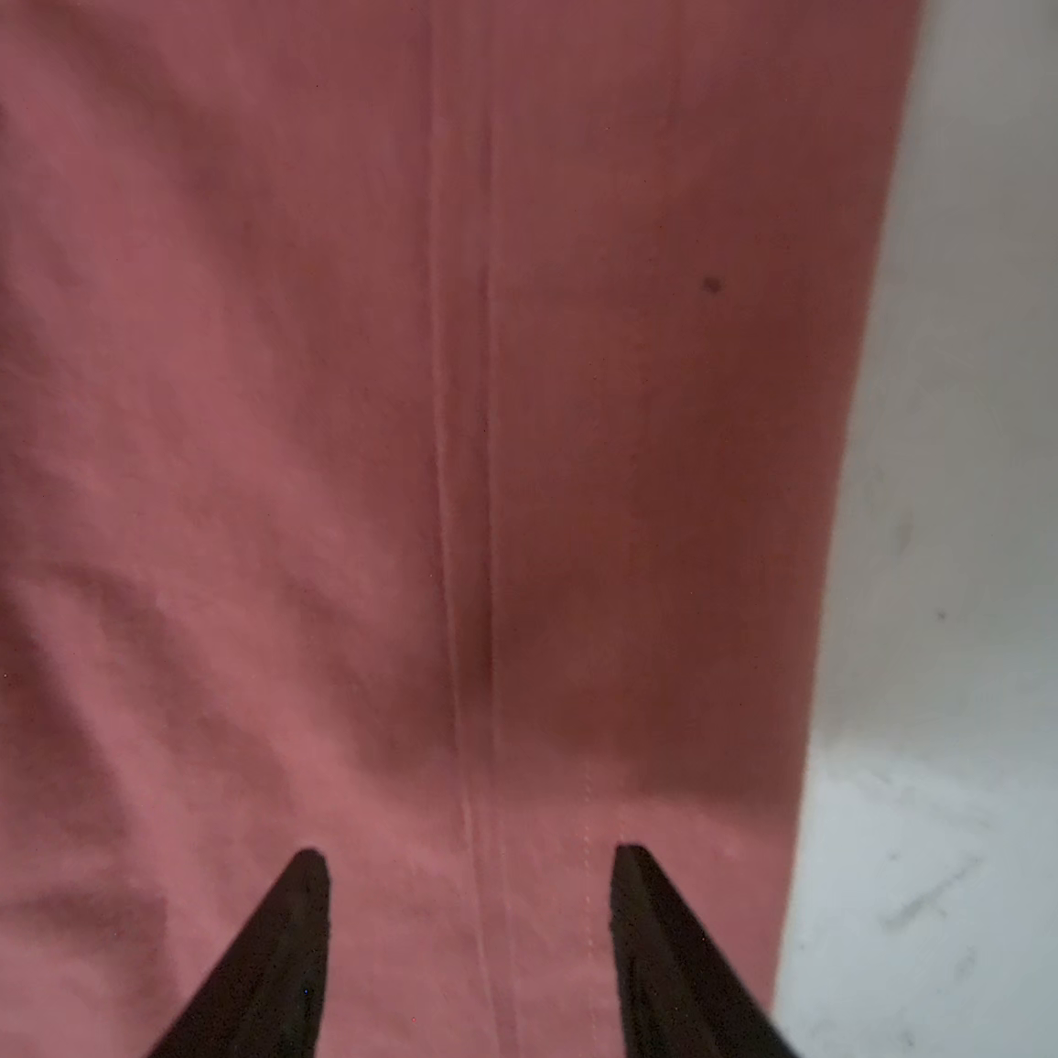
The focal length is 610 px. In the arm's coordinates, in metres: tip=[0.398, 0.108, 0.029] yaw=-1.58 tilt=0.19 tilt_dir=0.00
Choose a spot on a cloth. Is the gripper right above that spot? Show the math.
Cloth: at (137, 426)
Spot straight below the gripper: (458, 795)
Error right in the image: about -0.050 m
Error up in the image: about 0.064 m
Image right, in the arm's axes = (cos(yaw), sin(yaw)) = (cos(-1.58), sin(-1.58)) = (-0.009, -1.000)
Image up, in the arm's axes = (-sin(yaw), cos(yaw)) = (1.000, -0.009)
Move = error right * image right + error up * image up = -0.050 * (-0.009, -1.000) + 0.064 * (1.000, -0.009) = (0.064, 0.049) m
Goal = tip + move = (0.398, 0.108) + (0.064, 0.049) = (0.462, 0.157) m
Distance to move = sqrt(0.064^2 + 0.049^2) = 0.081 m
Lined up (within 0.02 m)? 0.081 >= 0.02, so no
